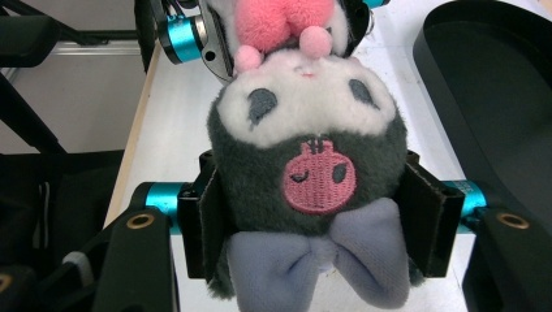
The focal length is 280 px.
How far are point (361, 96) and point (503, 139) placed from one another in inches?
11.52

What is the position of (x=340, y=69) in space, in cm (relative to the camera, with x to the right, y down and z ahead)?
(1.5, -2.0, 6.6)

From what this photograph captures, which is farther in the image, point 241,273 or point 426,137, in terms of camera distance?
point 426,137

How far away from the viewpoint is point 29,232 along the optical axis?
334 millimetres

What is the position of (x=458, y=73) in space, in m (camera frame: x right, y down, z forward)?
(0.211, -0.095, 0.321)

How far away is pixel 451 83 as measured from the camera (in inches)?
12.31

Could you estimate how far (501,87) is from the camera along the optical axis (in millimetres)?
309

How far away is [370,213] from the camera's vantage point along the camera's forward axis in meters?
0.064

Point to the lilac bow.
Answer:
[366, 247]

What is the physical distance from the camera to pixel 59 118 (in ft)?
3.802

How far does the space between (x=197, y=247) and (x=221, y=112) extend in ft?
0.112

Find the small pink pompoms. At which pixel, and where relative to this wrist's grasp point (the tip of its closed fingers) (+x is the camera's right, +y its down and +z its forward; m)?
[317,40], offset (0.001, -0.035, -0.046)

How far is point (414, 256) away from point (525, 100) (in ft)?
1.087

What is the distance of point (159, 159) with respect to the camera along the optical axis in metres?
0.267

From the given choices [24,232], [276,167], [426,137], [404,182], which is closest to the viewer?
[276,167]

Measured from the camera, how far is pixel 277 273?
62 millimetres

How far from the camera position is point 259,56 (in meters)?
0.071

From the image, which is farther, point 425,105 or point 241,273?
point 425,105

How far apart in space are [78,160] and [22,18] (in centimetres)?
22.8
